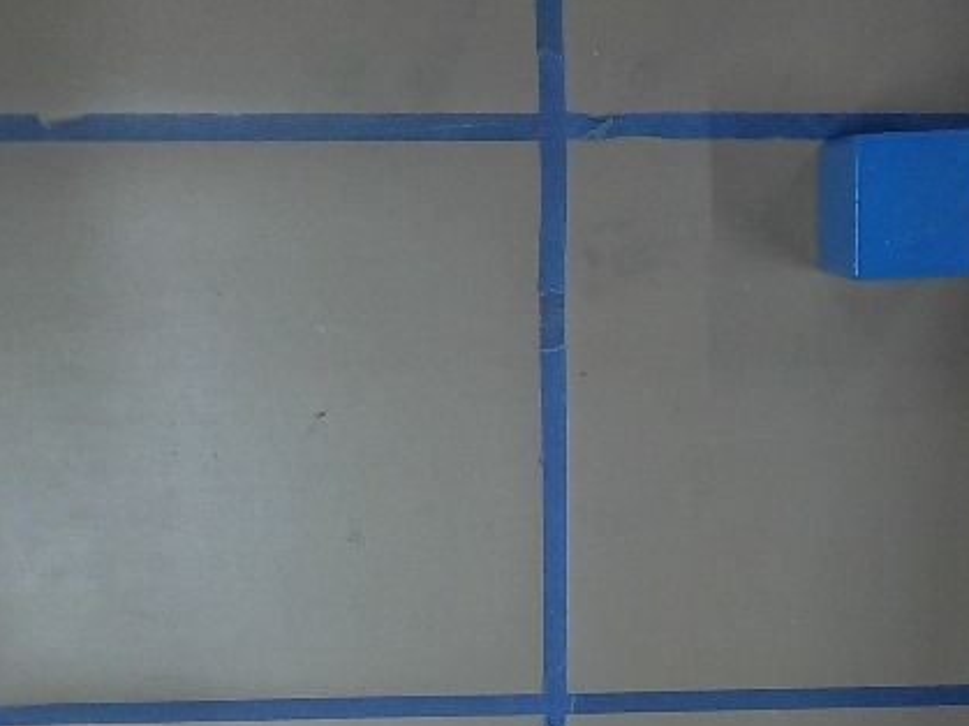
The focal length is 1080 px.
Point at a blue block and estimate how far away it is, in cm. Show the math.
Position in the image: (903, 197)
Endpoints: (907, 132), (907, 278)
Size in pixels = 278 - 132 = 146 px
Physical size: about 4.9 cm
Depth = focal length * physical size / size in pixels = 1080 * 4.9 / 146 = 36.2 cm
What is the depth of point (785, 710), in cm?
47.9
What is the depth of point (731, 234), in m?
0.422
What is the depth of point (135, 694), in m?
0.462
